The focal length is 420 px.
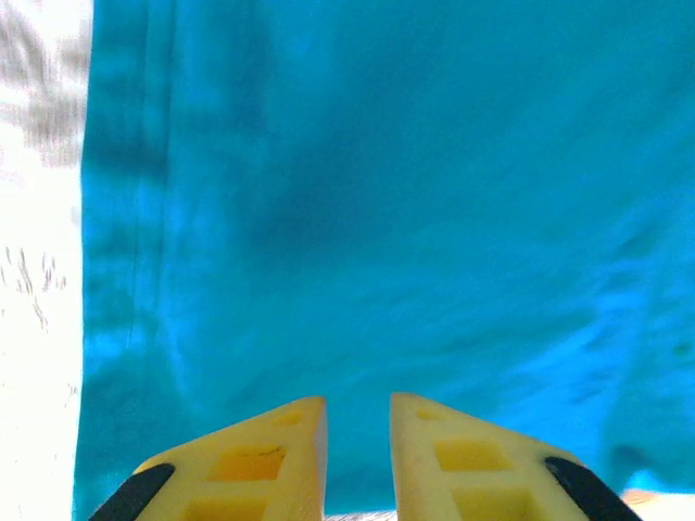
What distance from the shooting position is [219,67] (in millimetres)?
121

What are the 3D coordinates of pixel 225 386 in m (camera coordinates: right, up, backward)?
(-0.043, -0.042, -0.142)

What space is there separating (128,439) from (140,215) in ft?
0.244

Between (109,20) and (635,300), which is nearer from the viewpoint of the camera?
(109,20)

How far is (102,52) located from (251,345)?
0.314 feet

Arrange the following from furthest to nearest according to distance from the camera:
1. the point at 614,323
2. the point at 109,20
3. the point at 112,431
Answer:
1. the point at 614,323
2. the point at 112,431
3. the point at 109,20

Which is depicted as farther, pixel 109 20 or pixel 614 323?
pixel 614 323

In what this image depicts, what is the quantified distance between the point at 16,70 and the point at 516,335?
7.12 inches

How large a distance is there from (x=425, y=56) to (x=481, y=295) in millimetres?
85

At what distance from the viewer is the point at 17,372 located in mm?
128

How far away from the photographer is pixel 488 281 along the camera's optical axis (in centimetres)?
15.6

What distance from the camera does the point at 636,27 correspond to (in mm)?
147

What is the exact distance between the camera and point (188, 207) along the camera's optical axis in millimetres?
127

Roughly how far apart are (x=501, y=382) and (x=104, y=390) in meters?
0.143

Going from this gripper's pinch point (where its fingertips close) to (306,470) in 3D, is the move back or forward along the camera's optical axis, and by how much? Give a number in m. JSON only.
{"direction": "back", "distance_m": 0.031}

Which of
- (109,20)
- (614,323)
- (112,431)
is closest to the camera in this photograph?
(109,20)

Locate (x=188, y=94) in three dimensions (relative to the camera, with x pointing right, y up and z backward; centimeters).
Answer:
(-4.7, 4.8, -12.1)

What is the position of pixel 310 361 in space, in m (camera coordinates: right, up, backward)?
(-0.014, -0.035, -0.147)

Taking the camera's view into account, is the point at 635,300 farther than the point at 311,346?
Yes

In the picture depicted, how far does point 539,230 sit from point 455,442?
4.28 inches

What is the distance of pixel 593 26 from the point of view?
14.3 centimetres

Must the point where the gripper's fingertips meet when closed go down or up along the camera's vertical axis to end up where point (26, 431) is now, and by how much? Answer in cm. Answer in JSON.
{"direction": "down", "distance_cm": 1.9}

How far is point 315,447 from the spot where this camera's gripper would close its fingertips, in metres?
0.024

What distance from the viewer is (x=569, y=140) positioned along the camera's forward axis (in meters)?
0.151

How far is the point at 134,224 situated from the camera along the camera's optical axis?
0.126 metres

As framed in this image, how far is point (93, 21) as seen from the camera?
0.112m

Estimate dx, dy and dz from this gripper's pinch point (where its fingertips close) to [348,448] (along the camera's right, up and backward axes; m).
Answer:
(-0.003, -0.036, -0.064)
